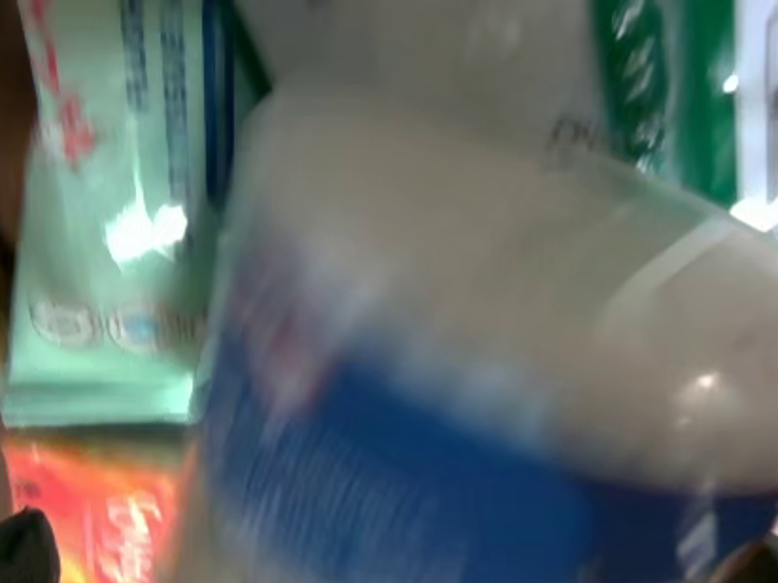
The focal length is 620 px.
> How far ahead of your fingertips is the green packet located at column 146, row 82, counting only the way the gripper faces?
0.035 meters
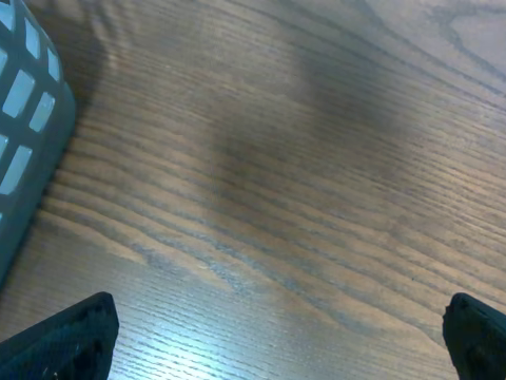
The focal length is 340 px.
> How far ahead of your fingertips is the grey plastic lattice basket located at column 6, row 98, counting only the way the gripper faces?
0.086 meters
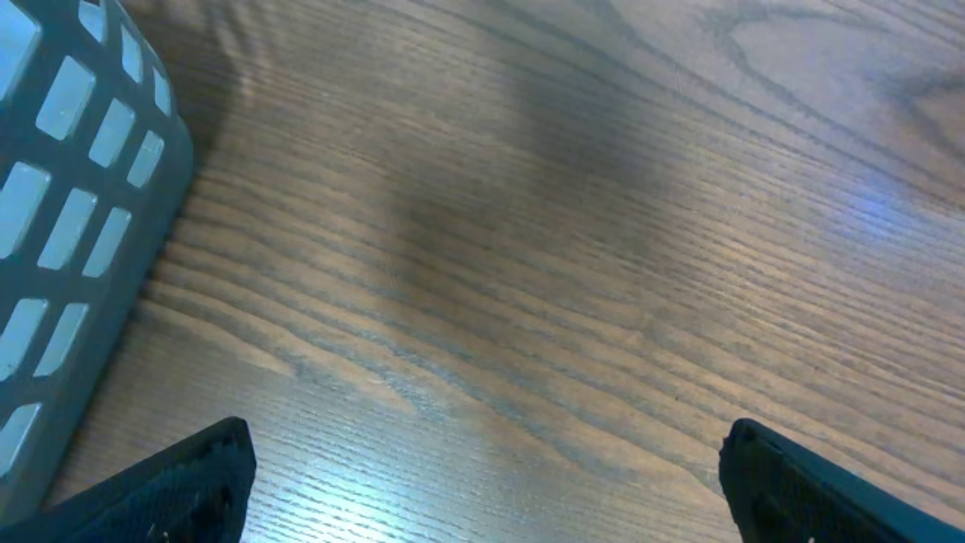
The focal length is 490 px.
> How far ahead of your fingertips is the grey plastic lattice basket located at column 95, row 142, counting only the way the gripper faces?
0.087 meters
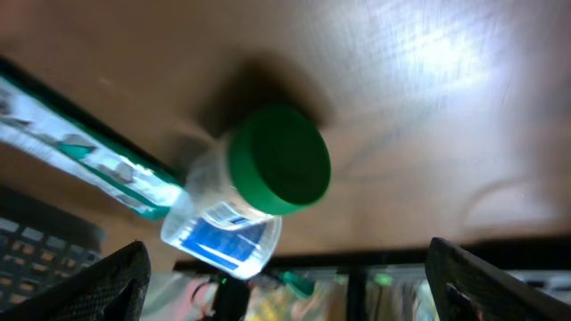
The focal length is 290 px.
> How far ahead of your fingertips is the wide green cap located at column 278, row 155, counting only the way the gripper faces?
0.087 meters
